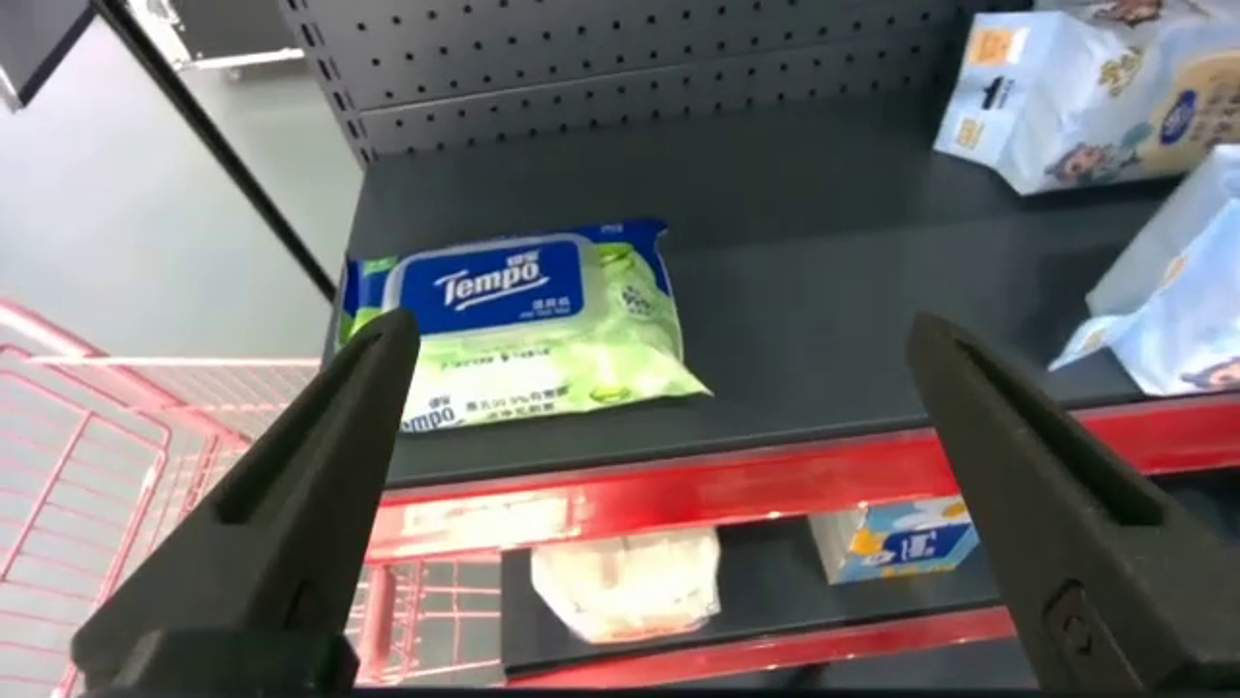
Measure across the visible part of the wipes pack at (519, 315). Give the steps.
True size ≈ 9.9 cm
Edge pixels: (508, 239), (534, 416)
Apparent size = √((534 − 508)² + (416 − 239)²) = 179 px
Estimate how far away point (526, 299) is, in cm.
32.1
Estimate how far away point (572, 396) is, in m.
0.318
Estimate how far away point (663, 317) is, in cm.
33.2
